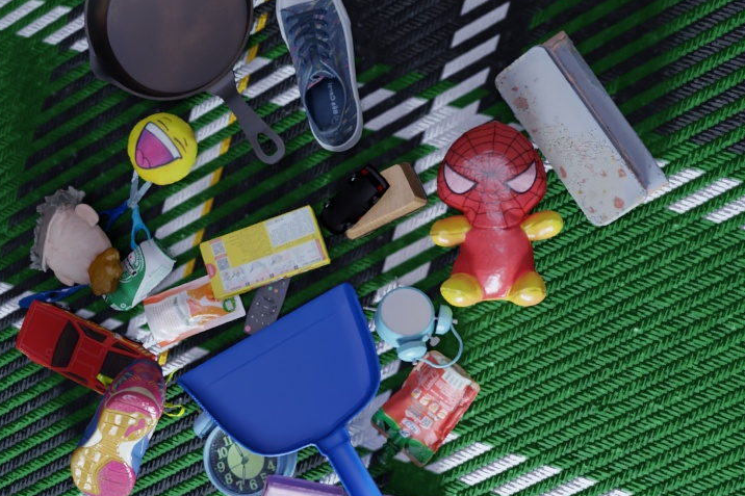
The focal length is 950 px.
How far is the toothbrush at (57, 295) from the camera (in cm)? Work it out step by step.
Edges: (18, 304), (88, 287)
Real size across the line of sight ≈ 9.8 cm
Size in the image = sqrt((88 - 18)^2 + (304 - 287)^2) = 72 px
Distance from the camera = focal length * real size / size in the image = 950 * 9.8 / 72 = 129.3 cm
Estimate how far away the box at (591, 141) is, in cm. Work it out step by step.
Edges: (524, 53), (633, 208)
Real size across the line of sight ≈ 22.1 cm
Size in the image = sqrt((633 - 524)^2 + (208 - 53)^2) = 189 px
Distance from the camera = focal length * real size / size in the image = 950 * 22.1 / 189 = 111.1 cm
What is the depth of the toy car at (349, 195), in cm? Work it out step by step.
Edges: (323, 226), (379, 171)
Real size across the line of sight ≈ 9.3 cm
Size in the image = sqrt((379 - 323)^2 + (226 - 171)^2) = 78 px
Distance from the camera = focal length * real size / size in the image = 950 * 9.3 / 78 = 113.3 cm
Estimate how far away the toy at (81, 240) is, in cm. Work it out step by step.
Edges: (73, 187), (73, 286)
Real size across the line of sight ≈ 12.8 cm
Size in the image = 286 - 187 = 99 px
Distance from the camera = focal length * real size / size in the image = 950 * 12.8 / 99 = 122.8 cm
